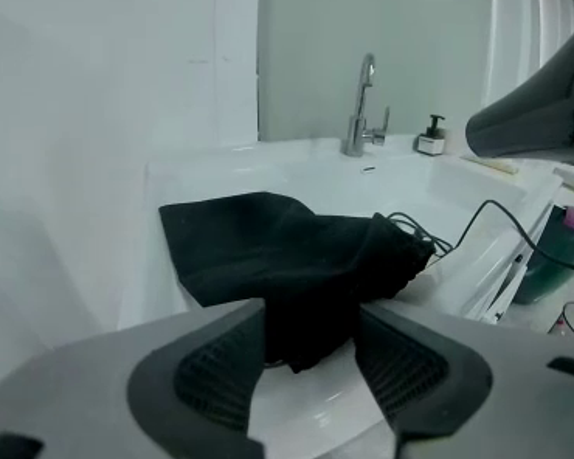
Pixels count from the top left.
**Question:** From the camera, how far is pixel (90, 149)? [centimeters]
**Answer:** roughly 41.4 centimeters

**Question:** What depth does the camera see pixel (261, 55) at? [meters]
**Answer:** roughly 0.545 meters

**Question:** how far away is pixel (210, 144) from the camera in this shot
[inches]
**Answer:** roughly 20.0 inches

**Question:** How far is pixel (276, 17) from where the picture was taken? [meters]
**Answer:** roughly 0.503 meters

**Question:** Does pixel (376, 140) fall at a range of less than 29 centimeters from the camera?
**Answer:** nope

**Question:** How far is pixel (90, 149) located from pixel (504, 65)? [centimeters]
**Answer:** roughly 205.8 centimeters

